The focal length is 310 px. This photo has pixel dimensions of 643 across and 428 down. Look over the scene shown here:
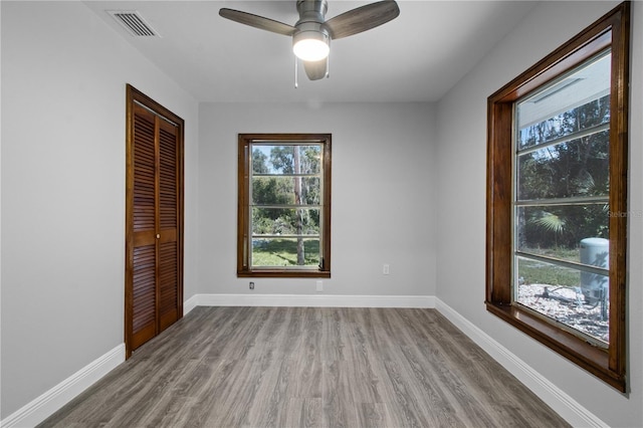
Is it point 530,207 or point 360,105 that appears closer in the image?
point 530,207

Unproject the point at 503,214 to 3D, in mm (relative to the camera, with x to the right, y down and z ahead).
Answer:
(1540, 4, 2580)

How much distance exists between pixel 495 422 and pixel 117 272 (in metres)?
2.82

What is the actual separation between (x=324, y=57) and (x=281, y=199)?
2.23m

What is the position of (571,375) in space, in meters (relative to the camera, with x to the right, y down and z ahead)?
(1.46, 0.94, 1.78)

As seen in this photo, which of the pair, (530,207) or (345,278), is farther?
(345,278)

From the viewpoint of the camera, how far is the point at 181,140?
3.53 m

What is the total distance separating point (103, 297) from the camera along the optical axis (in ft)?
7.51

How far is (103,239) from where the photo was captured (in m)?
2.28

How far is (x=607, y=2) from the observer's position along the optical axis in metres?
1.58

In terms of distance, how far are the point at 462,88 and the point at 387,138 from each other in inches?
40.6

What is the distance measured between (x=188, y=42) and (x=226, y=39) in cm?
34

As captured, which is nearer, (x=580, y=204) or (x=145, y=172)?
(x=580, y=204)

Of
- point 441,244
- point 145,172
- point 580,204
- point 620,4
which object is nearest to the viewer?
point 620,4

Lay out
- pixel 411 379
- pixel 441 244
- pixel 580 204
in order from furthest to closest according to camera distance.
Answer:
pixel 441 244
pixel 411 379
pixel 580 204

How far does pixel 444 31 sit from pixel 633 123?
1433 mm

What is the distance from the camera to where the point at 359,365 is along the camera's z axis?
243cm

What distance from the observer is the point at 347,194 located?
155 inches

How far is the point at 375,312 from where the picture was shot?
3.72m

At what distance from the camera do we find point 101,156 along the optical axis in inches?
89.2

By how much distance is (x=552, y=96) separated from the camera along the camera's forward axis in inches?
84.9

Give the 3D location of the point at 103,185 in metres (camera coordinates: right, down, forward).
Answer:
(-1.63, -0.21, 2.29)

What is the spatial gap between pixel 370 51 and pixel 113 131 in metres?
2.20
